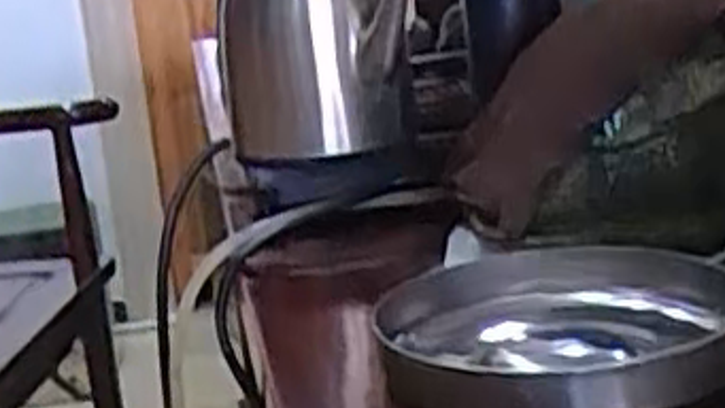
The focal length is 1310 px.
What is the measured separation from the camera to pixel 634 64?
2.886 ft

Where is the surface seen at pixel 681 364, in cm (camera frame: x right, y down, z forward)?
(13.9, 7.0, 57.0)

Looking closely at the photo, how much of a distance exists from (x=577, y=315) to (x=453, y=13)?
1.679 feet

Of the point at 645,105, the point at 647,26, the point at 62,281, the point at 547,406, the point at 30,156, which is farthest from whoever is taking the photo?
the point at 30,156

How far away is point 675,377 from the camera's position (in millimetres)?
571

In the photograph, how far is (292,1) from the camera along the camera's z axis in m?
0.86

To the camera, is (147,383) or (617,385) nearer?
(617,385)

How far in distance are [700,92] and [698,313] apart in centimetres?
16.1

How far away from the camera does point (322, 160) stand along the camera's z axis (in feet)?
3.04

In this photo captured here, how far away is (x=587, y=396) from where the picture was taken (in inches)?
21.90

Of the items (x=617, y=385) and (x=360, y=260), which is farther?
(x=360, y=260)

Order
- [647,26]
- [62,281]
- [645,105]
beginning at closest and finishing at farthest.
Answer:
[645,105]
[647,26]
[62,281]

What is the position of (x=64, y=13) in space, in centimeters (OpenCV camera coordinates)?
(-53.3, -34.1, 233.9)

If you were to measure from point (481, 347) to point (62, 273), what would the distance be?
1124mm

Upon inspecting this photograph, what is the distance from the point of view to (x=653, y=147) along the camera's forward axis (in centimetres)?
77.4

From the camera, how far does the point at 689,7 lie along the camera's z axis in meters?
0.82

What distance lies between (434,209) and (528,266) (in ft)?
0.65

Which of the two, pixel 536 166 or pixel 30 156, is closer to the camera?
pixel 536 166

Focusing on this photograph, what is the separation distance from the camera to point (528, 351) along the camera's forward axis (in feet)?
2.11

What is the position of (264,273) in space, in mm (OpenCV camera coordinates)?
(-70, 49, 932)

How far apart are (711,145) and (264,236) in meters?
0.33

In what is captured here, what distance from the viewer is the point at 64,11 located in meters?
2.34

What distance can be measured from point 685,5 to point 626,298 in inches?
8.65
